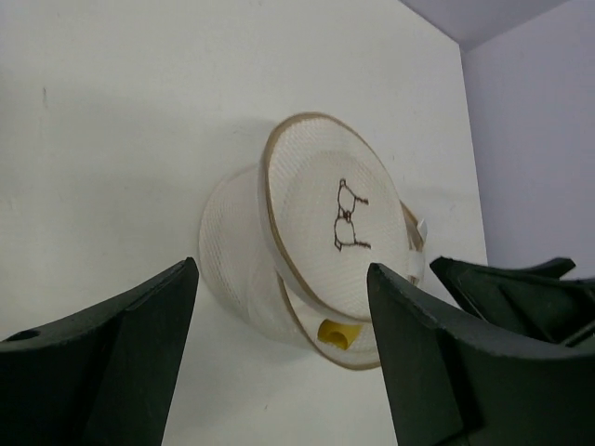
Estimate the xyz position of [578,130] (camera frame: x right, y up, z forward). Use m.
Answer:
(0.510, 0.171, 0.649)

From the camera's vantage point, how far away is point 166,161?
1.049ft

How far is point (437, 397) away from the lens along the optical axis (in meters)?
0.076

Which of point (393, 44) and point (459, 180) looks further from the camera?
point (459, 180)

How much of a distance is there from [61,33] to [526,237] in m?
0.787

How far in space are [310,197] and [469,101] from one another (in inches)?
28.33

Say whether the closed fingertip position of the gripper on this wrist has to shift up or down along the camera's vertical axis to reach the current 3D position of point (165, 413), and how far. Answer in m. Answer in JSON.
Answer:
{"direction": "down", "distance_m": 0.042}

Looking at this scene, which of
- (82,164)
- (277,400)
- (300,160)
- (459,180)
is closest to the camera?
(300,160)

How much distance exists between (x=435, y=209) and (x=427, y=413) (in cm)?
57.0

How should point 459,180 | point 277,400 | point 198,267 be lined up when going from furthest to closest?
point 459,180, point 277,400, point 198,267

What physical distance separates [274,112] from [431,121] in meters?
0.360

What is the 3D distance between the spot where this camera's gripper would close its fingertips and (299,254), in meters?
0.081

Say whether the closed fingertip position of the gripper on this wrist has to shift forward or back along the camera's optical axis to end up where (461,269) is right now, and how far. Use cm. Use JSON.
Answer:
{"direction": "forward", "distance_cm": 11.3}

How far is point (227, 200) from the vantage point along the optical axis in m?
0.355

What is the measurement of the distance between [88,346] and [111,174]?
0.818 ft

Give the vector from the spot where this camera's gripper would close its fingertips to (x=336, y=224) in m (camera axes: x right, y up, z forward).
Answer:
(0.033, 0.018, 0.102)

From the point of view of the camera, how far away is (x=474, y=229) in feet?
2.290

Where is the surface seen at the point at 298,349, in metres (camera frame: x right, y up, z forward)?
(0.003, -0.132, 0.386)

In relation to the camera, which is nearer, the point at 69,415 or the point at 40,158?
the point at 69,415

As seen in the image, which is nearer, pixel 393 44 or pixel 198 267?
pixel 198 267

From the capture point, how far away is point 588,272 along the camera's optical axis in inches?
24.95

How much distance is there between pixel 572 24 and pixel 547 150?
229 mm

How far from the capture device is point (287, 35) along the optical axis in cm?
43.9

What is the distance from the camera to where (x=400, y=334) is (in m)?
0.104

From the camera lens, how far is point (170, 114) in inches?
12.92

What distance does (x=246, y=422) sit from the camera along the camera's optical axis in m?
0.335

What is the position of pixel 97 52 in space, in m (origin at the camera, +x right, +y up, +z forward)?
(-0.162, 0.141, 0.294)
